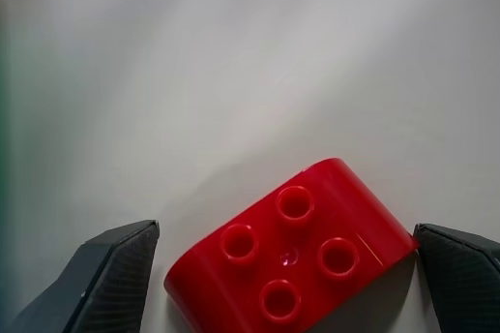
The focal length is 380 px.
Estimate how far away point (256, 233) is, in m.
0.093
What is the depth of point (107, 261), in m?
0.071
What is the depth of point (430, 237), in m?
0.095
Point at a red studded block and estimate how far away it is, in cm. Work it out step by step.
Location: (253, 285)
Edge pixels: (194, 329), (375, 196)
Size in the image = √((375 − 194)² + (329 − 196)²) = 225 px
Actual size ≈ 5.6 cm
Depth = focal length × actual size ÷ size in the image = 380 × 5.6 ÷ 225 = 9.5 cm
